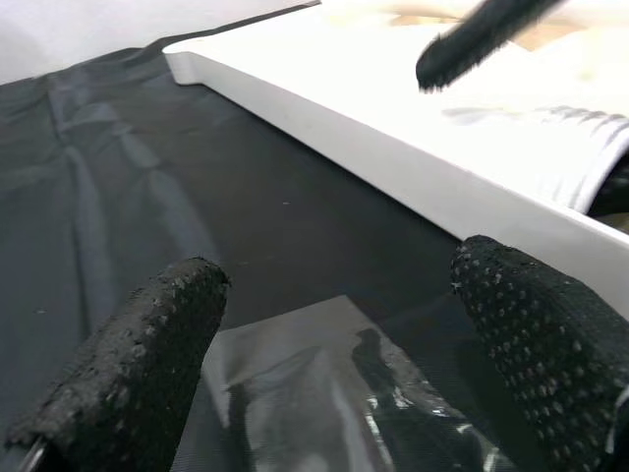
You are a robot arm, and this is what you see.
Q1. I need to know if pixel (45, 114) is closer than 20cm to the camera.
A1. No.

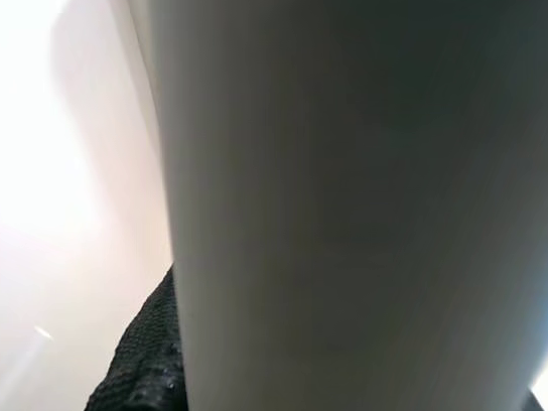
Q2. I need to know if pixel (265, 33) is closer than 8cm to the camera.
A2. Yes.

